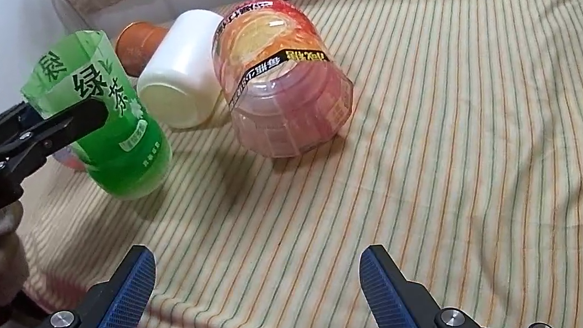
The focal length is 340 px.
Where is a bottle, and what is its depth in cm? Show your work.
Location: (290, 98)
Edge pixels: (224, 94), (330, 59)
Size in the image = √((330 - 224)² + (94 - 59)²) = 112 px
Actual size ≈ 6.6 cm
Depth = focal length · actual size / size in the image = 340 · 6.6 / 112 = 20.0 cm
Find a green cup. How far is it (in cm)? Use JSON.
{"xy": [127, 155], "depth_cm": 20.2}
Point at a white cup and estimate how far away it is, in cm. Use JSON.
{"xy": [176, 88], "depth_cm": 25.9}
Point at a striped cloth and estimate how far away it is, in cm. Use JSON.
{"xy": [513, 150], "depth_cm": 16.2}
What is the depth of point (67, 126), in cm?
15.5
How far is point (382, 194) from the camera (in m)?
0.19
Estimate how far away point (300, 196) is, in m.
0.22
